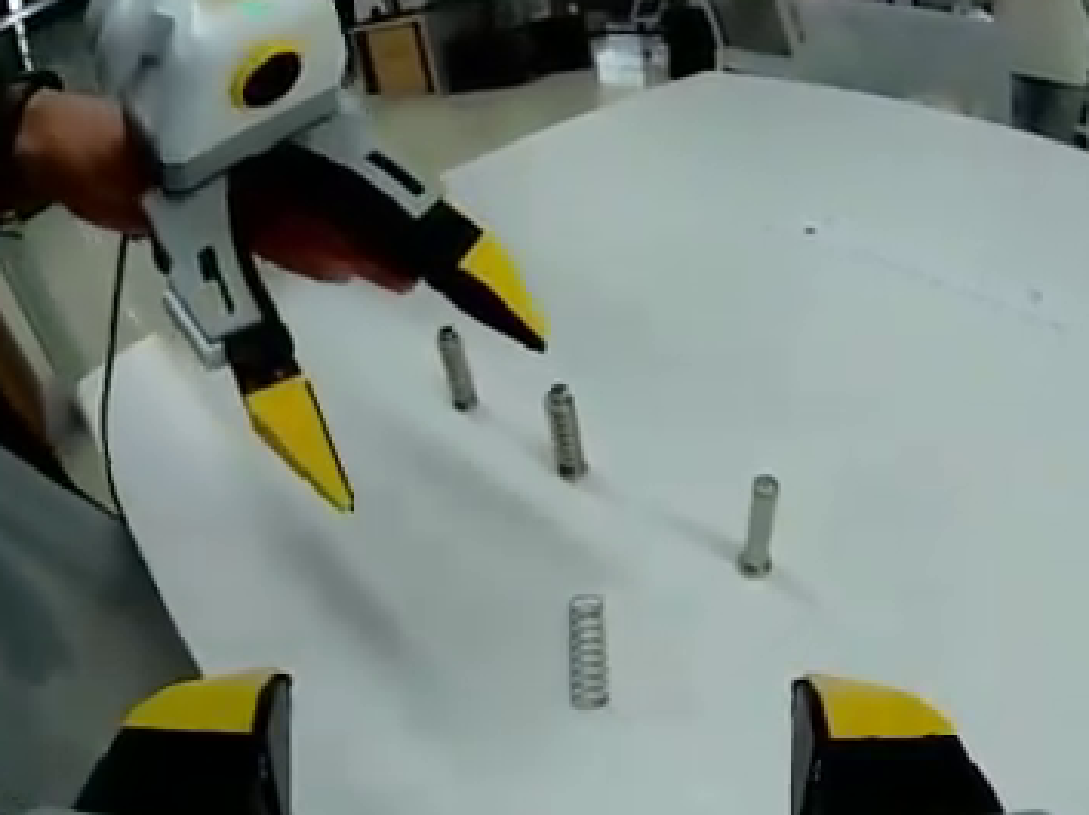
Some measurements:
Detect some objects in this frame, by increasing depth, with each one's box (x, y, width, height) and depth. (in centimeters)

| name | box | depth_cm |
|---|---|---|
| metal spring | [569, 594, 40, 116] | 26.9 |
| metal bolt | [738, 474, 40, 104] | 28.3 |
| metal spring | [544, 384, 44, 96] | 33.5 |
| metal spring | [437, 326, 40, 86] | 40.1 |

